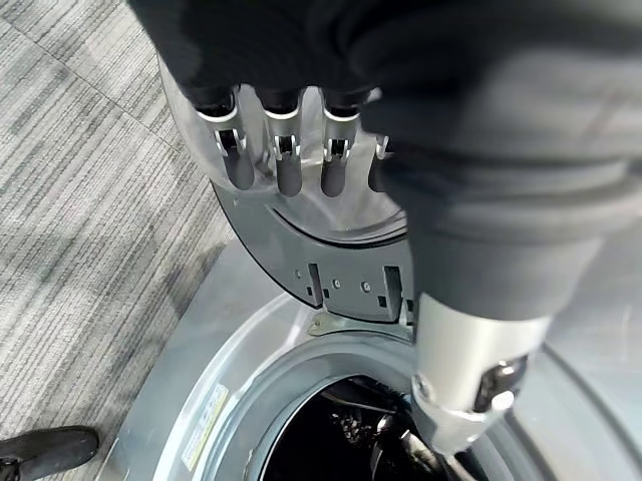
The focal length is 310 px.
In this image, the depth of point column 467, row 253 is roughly 5 cm.
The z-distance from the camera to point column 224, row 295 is 51 cm.
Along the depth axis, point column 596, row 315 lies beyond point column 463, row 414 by 12 cm.
